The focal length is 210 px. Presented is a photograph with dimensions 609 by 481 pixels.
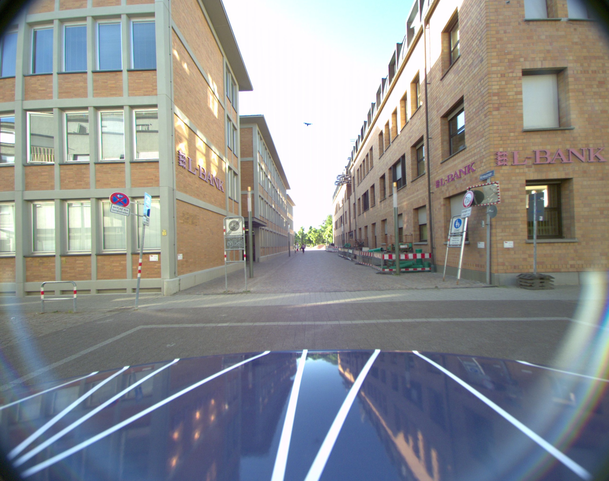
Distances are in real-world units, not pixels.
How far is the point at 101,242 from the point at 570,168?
16145mm

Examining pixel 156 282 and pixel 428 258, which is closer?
pixel 156 282

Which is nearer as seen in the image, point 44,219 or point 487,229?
point 487,229

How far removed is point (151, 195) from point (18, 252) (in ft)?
16.5

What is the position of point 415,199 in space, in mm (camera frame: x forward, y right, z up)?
(12568, 6439, 2526)

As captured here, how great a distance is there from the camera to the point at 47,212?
302 inches

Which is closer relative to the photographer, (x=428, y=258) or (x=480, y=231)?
(x=480, y=231)

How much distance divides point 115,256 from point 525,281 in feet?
44.6

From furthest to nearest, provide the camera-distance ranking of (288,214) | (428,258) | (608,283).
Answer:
1. (288,214)
2. (428,258)
3. (608,283)

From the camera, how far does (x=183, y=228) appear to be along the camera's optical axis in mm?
8442

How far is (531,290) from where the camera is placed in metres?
6.59

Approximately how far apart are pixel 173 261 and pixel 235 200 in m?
8.03

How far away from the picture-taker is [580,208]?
707 cm

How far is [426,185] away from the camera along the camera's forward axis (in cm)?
1129

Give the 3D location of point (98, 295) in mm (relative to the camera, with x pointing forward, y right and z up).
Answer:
(7478, -7252, -1844)

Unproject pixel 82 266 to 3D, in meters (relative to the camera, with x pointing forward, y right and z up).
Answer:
(7.45, -7.80, -0.82)

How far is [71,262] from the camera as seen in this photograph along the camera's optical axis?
7450 millimetres

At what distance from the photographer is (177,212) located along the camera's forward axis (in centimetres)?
805

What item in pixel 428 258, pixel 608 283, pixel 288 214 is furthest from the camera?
pixel 288 214

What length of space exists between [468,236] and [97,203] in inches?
516

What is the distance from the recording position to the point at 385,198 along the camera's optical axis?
61.8 feet

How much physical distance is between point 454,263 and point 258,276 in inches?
373

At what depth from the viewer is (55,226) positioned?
7.46 meters
